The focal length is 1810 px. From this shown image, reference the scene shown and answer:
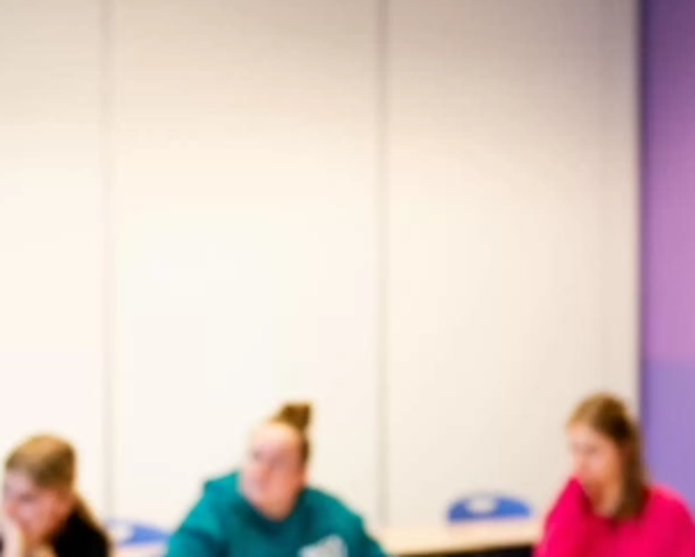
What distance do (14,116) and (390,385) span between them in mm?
1795

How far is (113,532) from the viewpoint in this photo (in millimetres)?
5687

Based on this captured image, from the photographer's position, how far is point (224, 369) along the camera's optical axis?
663cm

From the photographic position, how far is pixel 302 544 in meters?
4.86

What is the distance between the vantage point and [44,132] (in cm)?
632

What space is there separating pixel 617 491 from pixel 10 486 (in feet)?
5.28

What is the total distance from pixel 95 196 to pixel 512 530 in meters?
1.87

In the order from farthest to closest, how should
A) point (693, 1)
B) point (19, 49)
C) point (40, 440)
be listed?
1. point (693, 1)
2. point (19, 49)
3. point (40, 440)

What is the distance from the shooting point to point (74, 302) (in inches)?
250

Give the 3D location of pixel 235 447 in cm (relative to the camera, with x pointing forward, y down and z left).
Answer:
(664, 62, 41)

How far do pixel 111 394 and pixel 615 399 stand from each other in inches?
85.7

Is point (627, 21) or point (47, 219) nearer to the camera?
point (47, 219)

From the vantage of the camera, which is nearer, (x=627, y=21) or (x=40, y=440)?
(x=40, y=440)

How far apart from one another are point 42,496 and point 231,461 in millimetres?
2374

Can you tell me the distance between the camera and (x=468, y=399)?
7.22 m

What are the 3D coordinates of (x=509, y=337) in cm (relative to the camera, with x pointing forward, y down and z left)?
(734, 24, -66)

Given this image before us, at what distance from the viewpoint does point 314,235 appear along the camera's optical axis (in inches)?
269

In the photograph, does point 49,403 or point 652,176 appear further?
point 652,176

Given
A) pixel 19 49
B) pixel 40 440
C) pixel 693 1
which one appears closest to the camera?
pixel 40 440

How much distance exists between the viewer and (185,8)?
21.6 feet

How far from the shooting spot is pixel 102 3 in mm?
6427

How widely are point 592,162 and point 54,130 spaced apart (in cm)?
239

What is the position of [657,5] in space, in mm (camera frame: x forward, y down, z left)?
(7620, -1138, -1294)
